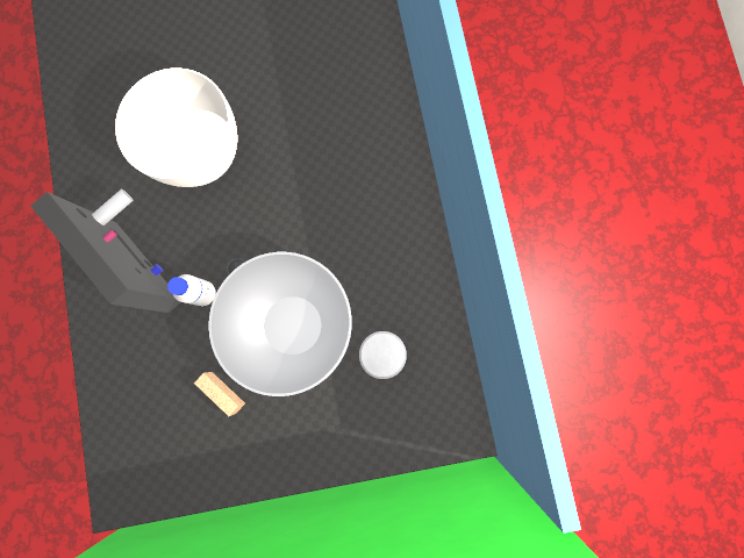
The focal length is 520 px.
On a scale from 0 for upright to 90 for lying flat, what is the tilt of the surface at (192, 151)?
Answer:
90 deg.
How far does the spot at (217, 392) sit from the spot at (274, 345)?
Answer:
5.1 inches.
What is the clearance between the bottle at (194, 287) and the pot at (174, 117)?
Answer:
6.5 inches.
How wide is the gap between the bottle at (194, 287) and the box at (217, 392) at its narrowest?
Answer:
4.9 inches.
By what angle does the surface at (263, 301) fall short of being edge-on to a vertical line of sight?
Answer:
46 deg.
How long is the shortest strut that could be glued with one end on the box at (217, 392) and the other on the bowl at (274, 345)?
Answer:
2.3 inches.
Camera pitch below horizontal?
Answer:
82 deg.
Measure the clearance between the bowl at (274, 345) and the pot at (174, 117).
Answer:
7.2 inches.
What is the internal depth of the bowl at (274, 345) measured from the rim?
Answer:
4.3 inches.
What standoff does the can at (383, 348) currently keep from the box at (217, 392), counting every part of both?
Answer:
9.0 inches.
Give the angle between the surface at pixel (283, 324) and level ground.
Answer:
0 deg.
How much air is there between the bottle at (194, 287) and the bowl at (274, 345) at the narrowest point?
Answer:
1.7 inches.
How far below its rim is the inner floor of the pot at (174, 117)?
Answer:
4.4 inches.
